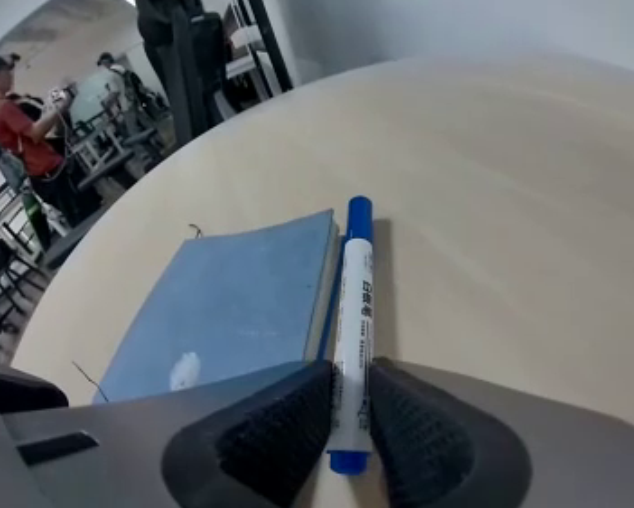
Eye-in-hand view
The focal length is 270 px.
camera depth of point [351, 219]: 16 centimeters.
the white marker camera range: 13 centimeters.
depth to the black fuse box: Black fuse box not found.
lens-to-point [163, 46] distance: 62 centimeters.
